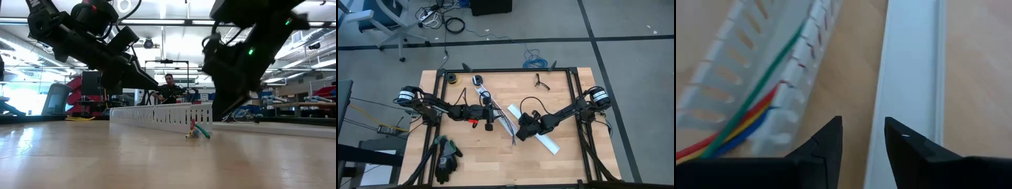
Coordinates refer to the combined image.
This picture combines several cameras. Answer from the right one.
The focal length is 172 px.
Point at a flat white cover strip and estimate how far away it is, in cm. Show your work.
Position in the image: (907, 79)
Edges: (876, 91), (943, 99)
Span in the image = √((943 − 876)² + (99 − 91)²) = 67 px
True span ≈ 5.7 cm
Distance from the camera = focal length × true span / span in the image = 172 × 5.7 / 67 = 14.6 cm
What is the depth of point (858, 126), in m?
0.135
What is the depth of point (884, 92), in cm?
14.2
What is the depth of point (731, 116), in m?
0.128
